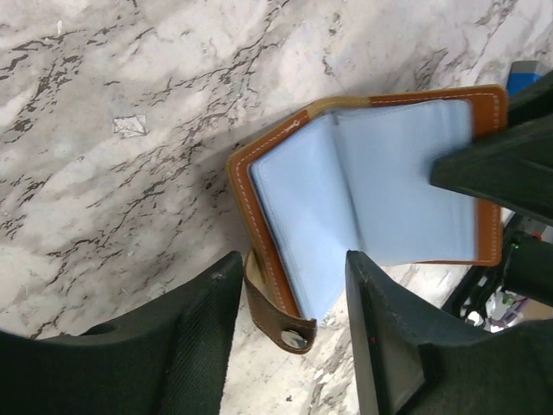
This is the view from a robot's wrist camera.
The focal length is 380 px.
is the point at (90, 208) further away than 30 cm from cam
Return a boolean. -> False
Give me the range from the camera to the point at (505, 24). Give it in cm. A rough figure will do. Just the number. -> 28
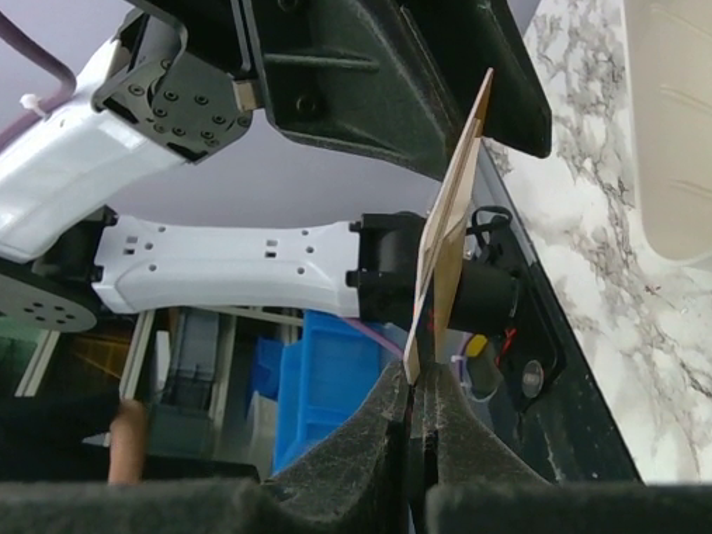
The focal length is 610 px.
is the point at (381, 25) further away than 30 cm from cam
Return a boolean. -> False
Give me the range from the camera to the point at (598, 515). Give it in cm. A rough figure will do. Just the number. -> 3
